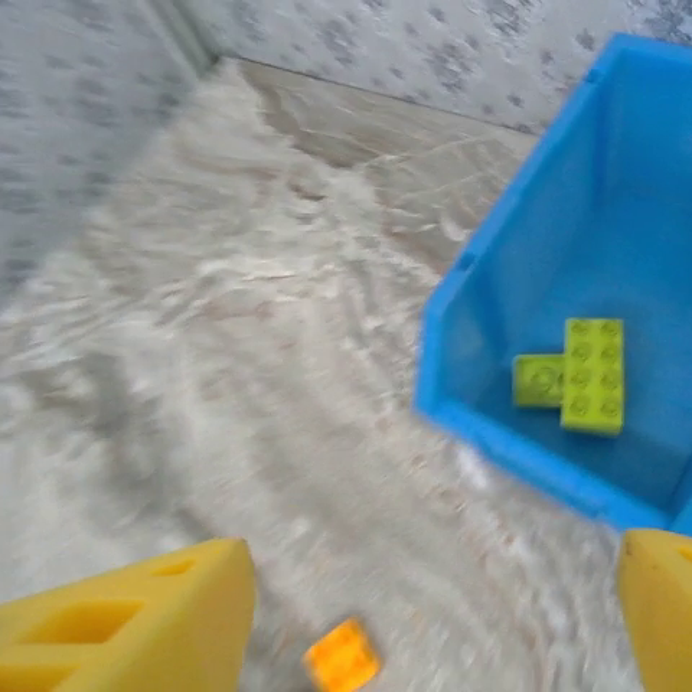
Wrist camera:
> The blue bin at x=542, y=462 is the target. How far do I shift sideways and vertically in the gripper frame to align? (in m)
Shift 0.057 meters to the right and 0.101 meters down.
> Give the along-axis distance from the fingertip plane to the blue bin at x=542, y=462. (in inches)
6.4 inches more.
